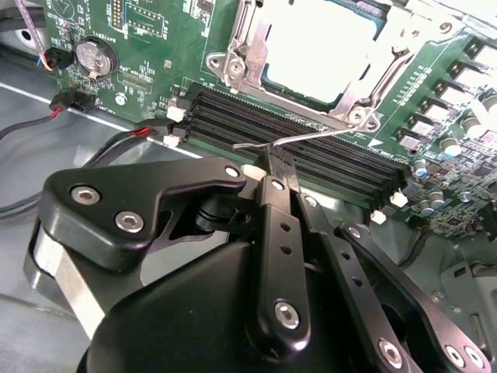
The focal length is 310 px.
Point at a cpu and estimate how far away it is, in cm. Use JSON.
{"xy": [314, 46], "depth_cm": 14.2}
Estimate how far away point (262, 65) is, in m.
0.15
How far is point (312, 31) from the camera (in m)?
0.14
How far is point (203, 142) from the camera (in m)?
0.20
